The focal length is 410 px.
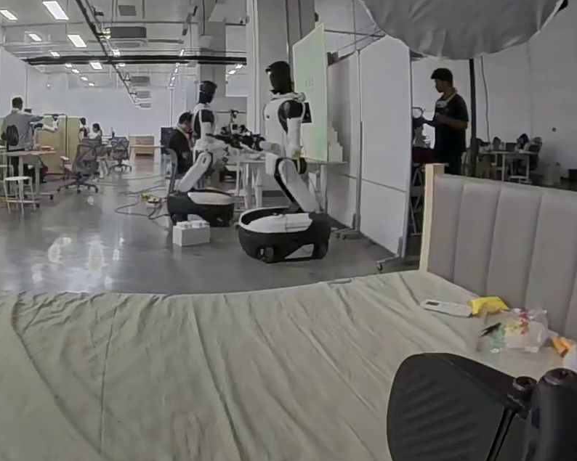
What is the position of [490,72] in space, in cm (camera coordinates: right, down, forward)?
(368.7, -247.9, 649.8)

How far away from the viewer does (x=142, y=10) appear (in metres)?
7.20

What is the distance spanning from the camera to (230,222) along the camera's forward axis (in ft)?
14.32

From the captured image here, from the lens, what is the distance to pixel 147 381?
0.76 m

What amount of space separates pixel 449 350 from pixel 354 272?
2120mm

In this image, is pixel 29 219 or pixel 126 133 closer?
pixel 29 219

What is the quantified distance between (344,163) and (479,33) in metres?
3.01

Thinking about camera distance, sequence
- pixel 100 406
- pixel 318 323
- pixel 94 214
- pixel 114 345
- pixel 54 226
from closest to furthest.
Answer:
pixel 100 406
pixel 114 345
pixel 318 323
pixel 54 226
pixel 94 214

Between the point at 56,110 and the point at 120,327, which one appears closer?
the point at 120,327

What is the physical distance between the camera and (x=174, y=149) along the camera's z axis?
201.50 inches

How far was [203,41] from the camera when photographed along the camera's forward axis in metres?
7.21

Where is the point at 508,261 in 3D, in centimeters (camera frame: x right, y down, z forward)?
(65.2, 11.3, 114.6)

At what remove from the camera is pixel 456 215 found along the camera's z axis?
1.36 meters

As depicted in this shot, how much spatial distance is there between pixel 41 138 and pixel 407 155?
5.79m

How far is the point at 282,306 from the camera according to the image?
1.22 metres

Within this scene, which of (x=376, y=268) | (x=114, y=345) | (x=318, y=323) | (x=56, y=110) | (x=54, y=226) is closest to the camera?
(x=114, y=345)

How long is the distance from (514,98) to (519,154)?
960 mm

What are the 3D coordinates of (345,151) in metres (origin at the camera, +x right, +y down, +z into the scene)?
(0.615, -0.802, 4.320)

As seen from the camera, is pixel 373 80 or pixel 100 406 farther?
pixel 373 80

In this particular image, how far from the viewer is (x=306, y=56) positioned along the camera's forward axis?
4532mm

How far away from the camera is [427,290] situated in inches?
52.73

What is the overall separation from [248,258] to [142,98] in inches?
202.37

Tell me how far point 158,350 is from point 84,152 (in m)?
6.35
